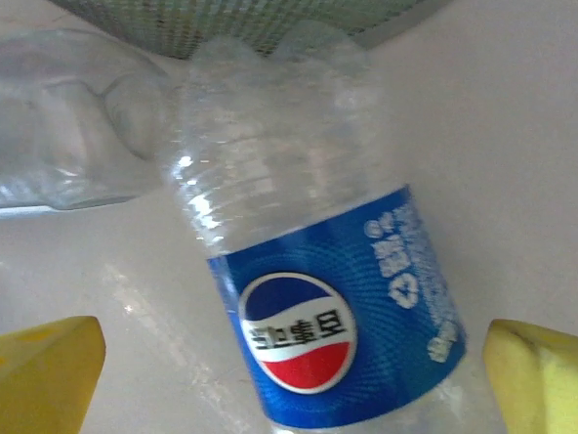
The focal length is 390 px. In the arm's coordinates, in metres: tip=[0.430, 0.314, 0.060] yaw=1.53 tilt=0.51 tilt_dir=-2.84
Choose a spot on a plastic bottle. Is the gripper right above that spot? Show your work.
Plastic bottle: at (329, 317)
Going straight down, the gripper lands at: (293, 336)
Gap right in the image ≈ 0.011 m
Gap up in the image ≈ 0.009 m
Image right, in the arm's axes = (cos(yaw), sin(yaw)) = (cos(1.53), sin(1.53)) = (0.041, 0.999)
Image up, in the arm's axes = (-sin(yaw), cos(yaw)) = (-0.999, 0.041)
Move = gap right × image right + gap up × image up = 0.011 × (0.041, 0.999) + 0.009 × (-0.999, 0.041) = (-0.009, 0.011) m
Target = tip + move = (0.430, 0.314) + (-0.009, 0.011) = (0.421, 0.325) m
Length of the move = √((-0.009)² + 0.011²) = 0.014 m
Lined up (within 0.02 m)? 0.014 < 0.02, so yes
